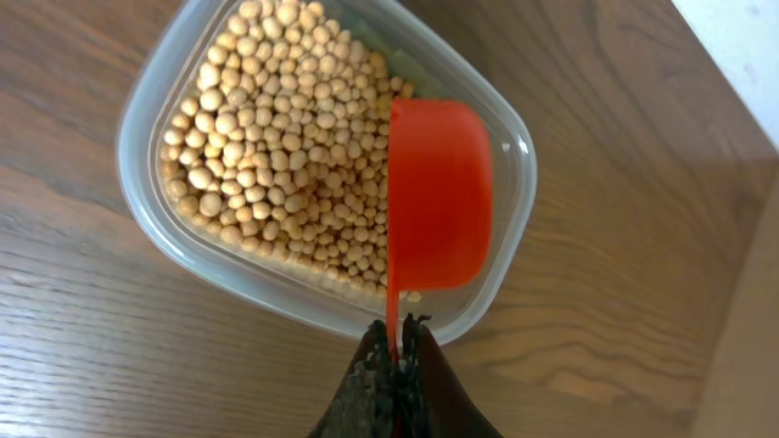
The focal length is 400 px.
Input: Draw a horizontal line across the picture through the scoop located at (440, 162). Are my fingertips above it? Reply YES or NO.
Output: NO
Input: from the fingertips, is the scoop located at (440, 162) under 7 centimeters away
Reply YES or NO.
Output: YES
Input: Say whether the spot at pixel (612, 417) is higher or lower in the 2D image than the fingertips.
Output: lower
